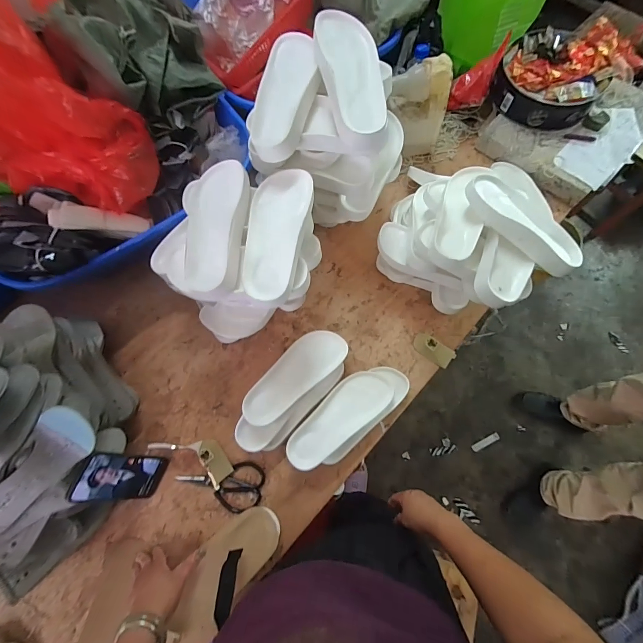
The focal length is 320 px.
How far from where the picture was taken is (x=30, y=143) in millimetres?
591

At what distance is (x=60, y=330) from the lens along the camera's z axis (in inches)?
22.52

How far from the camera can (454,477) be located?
1.258m

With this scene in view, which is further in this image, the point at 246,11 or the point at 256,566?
the point at 246,11

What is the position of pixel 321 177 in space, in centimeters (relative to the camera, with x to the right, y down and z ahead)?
(0.0, -28.0, 62.0)

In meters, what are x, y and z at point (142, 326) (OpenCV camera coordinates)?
(-0.441, 0.014, 0.783)

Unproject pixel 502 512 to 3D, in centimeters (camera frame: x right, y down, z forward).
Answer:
(68.5, 72.1, 120.3)

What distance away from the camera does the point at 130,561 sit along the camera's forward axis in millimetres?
595

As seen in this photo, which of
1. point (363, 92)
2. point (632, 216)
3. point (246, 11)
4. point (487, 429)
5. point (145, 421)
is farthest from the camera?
point (632, 216)

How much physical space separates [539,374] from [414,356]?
3.287 feet

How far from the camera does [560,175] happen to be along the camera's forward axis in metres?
0.792

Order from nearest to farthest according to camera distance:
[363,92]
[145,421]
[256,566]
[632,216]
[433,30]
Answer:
[363,92] → [256,566] → [145,421] → [433,30] → [632,216]

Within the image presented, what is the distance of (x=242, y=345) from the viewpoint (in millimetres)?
729

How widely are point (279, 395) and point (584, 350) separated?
145.1 cm

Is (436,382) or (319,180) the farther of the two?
(436,382)

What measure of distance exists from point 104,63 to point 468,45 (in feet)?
2.944

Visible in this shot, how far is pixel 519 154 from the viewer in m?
0.817

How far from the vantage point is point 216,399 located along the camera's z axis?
2.270 feet

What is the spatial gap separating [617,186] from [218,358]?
2.130 m

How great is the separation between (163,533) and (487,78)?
1.277 metres

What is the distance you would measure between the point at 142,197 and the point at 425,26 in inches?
35.05

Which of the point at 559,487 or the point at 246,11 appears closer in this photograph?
the point at 246,11

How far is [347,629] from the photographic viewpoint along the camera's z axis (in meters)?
0.220
